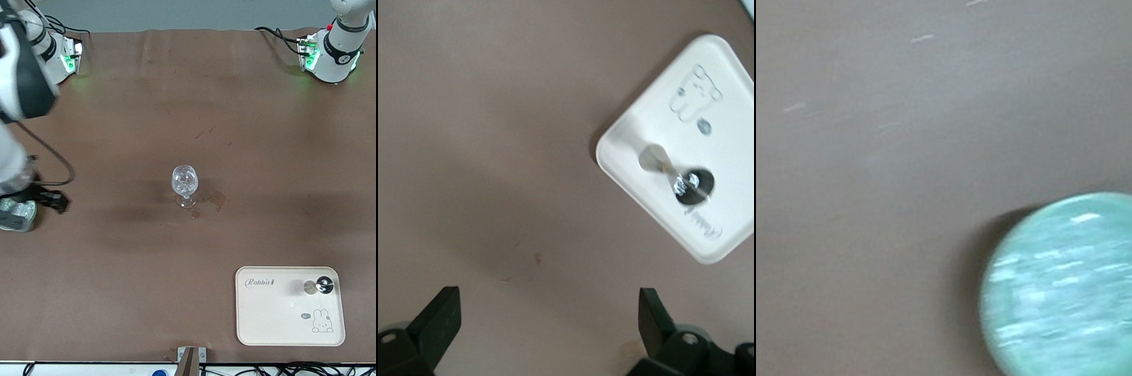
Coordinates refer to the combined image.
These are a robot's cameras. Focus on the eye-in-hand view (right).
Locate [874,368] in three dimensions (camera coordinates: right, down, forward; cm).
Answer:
(-4.9, 12.6, 47.3)

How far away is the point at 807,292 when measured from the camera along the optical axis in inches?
18.10

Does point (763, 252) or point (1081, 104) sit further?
point (1081, 104)

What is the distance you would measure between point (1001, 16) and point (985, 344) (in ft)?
0.750

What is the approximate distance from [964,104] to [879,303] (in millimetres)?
149

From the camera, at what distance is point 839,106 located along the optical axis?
46.1cm

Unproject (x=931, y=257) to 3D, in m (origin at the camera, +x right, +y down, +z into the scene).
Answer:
(-0.010, 0.048, 0.480)

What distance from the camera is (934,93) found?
47.7 cm

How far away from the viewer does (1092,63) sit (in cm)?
50.5

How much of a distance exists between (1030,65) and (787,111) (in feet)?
0.563

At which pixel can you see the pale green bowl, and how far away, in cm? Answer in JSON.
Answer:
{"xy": [1092, 299], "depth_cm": 48.6}

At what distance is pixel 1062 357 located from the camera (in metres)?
0.480

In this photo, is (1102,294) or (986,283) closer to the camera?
(986,283)

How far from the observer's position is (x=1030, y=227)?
0.468m

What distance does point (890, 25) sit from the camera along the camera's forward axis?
0.468 m

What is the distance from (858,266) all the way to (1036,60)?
0.187 meters

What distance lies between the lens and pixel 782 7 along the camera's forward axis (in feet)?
1.473
